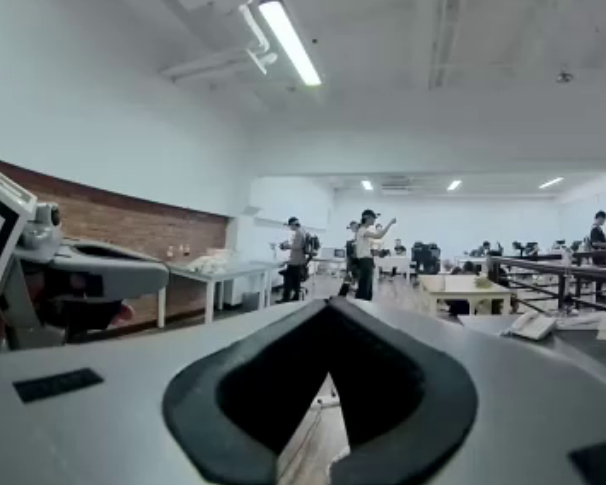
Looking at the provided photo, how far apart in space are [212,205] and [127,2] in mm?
2580

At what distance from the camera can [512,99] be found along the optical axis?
98.84 inches

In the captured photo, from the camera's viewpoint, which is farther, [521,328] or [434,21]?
[434,21]

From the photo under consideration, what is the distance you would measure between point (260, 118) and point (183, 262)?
98.92 inches

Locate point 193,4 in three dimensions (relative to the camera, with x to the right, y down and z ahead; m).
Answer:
(-0.868, -1.654, 1.292)

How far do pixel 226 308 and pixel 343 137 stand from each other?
10.130ft

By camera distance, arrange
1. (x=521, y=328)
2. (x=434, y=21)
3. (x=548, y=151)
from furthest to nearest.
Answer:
1. (x=548, y=151)
2. (x=434, y=21)
3. (x=521, y=328)

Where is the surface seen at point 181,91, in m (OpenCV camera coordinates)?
(-1.459, -1.657, 2.500)

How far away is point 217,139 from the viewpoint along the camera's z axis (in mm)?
3254

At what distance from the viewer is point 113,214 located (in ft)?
7.362

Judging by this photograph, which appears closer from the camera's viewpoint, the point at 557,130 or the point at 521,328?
the point at 521,328

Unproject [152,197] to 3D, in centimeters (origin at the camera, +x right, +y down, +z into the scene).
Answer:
(-159.1, -40.8, 252.3)

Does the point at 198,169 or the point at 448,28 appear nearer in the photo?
the point at 448,28

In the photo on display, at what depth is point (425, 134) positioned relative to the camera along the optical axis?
300.9cm

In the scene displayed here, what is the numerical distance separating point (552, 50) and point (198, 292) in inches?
230.45

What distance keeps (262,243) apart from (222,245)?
3.390 ft

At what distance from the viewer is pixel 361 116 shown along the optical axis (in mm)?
3310

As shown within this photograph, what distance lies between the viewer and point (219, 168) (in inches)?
133.99

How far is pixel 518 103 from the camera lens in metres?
2.489

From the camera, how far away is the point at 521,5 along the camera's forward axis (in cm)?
133.4

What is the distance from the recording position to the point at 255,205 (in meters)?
4.054

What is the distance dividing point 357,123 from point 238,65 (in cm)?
194.1

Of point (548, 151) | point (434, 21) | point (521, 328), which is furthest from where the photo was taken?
point (548, 151)
